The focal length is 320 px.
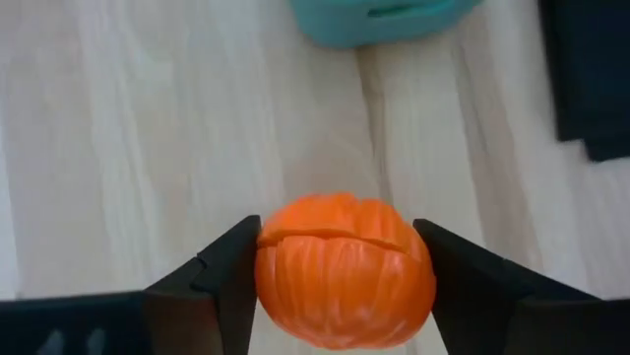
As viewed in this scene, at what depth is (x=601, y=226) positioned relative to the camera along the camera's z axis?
15.4cm

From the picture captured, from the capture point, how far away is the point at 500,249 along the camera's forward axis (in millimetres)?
155

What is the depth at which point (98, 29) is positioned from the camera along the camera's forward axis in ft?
0.53

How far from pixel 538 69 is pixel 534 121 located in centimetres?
2.6

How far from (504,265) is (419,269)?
0.02 meters

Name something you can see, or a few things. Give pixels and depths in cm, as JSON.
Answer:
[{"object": "orange", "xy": [344, 270], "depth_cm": 7.8}]

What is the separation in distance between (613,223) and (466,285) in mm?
136

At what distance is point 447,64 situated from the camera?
0.517 feet

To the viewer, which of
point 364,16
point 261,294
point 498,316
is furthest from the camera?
point 364,16

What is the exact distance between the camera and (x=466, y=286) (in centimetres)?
7.4

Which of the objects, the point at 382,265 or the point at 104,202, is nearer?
the point at 382,265

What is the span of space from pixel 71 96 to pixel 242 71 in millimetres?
90

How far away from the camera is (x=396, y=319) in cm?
7.9

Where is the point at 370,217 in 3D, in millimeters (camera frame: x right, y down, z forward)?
(14, 10, 86)

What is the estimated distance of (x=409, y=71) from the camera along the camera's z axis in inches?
6.22

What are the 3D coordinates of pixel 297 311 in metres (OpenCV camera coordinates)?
(-0.005, 0.033, 0.080)

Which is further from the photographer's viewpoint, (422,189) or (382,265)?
(422,189)

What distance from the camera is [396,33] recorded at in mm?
141
